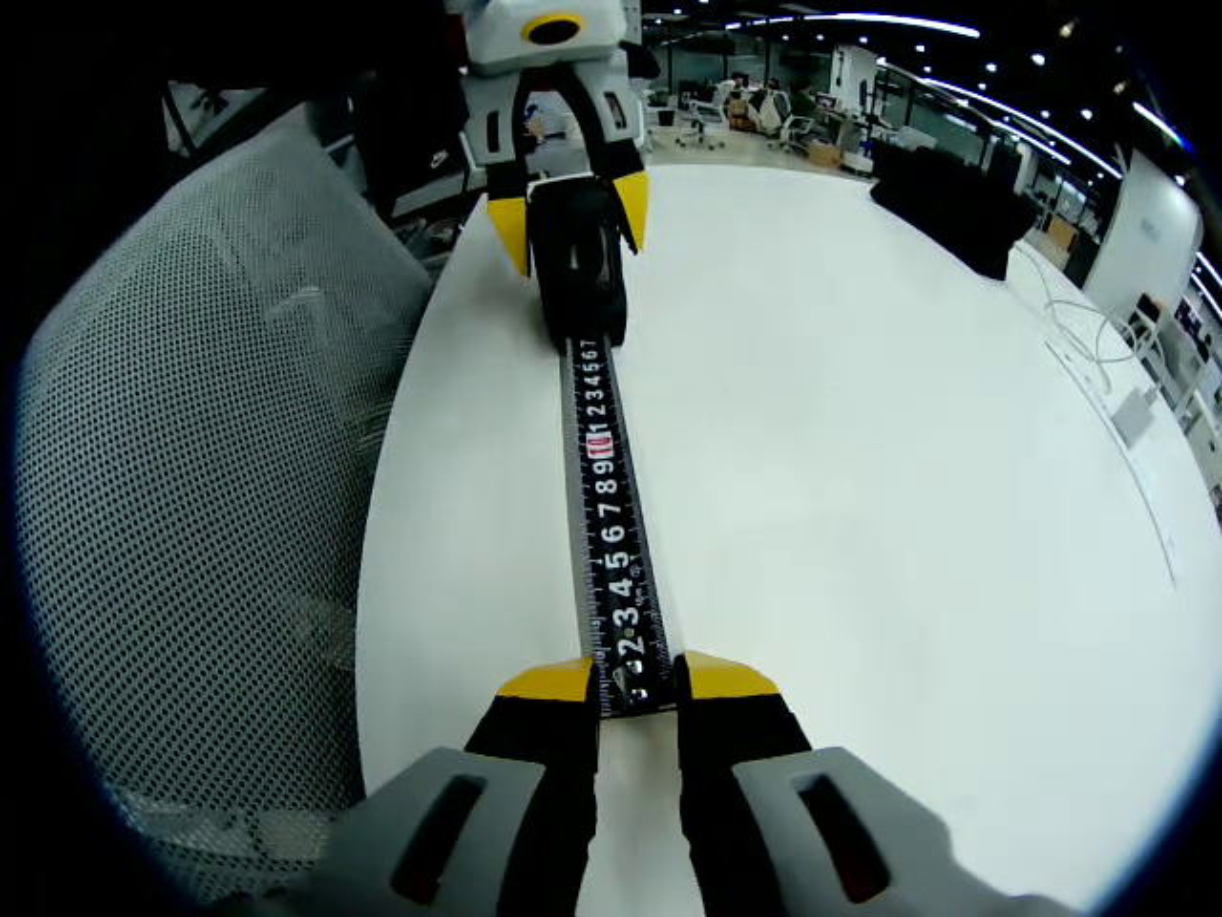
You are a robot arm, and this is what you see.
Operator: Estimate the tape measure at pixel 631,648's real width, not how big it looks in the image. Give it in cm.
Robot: Approx. 2.5 cm
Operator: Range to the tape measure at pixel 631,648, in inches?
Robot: Approx. 4.8 in
